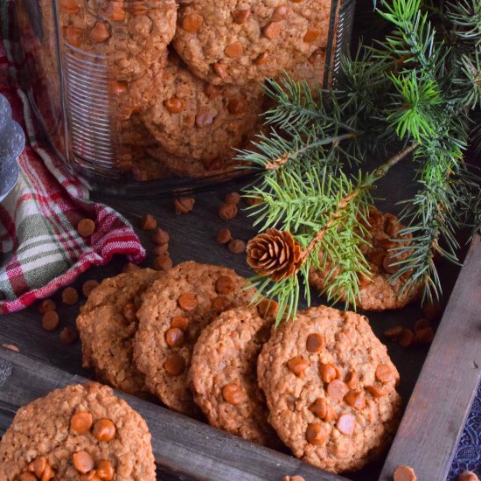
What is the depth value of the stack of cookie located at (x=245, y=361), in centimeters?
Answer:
61.9
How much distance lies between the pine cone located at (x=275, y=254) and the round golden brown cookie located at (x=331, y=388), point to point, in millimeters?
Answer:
69
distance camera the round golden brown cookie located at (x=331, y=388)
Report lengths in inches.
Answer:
24.0
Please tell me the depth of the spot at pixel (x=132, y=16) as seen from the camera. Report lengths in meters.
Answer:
0.642
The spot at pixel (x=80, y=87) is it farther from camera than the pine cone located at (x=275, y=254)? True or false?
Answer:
True.
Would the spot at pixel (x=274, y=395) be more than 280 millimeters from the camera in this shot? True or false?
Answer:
True.
